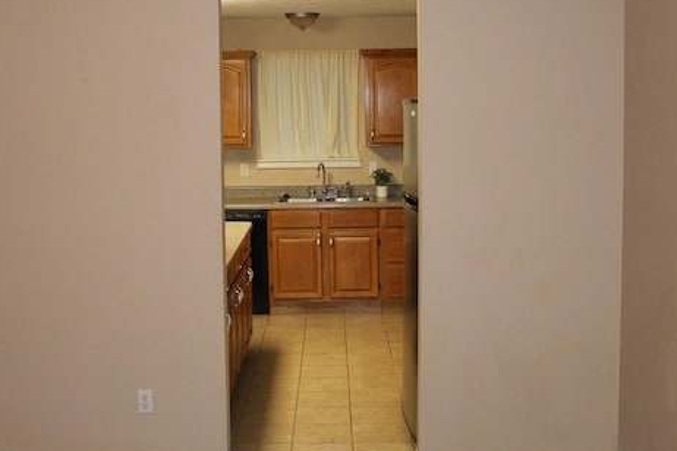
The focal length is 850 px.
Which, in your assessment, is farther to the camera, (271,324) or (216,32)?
(271,324)

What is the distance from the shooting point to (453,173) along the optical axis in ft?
11.9

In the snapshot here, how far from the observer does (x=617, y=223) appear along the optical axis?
3667 mm

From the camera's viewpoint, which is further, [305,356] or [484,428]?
[305,356]

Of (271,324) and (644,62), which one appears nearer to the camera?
(644,62)

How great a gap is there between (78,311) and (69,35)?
47.3 inches

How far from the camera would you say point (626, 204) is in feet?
11.9

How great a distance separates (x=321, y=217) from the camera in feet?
22.5

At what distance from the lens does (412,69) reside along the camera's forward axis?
23.1ft

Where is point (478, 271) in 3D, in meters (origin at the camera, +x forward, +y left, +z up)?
(3.70, -0.60, -0.20)

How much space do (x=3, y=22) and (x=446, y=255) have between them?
2.15 meters

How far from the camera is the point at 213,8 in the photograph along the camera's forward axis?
3.52 m

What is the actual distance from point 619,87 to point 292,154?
418 centimetres

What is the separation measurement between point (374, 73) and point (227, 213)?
5.53ft

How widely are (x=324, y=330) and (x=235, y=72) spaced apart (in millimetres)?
2295

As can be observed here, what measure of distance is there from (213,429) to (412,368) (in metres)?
1.02

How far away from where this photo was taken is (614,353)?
3745 mm

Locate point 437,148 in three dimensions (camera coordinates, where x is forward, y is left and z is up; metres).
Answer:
(3.61, -0.42, 0.33)

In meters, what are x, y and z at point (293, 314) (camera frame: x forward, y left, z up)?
(6.91, 0.37, -0.72)

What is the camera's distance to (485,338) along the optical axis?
12.3 feet

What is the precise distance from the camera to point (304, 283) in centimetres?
692
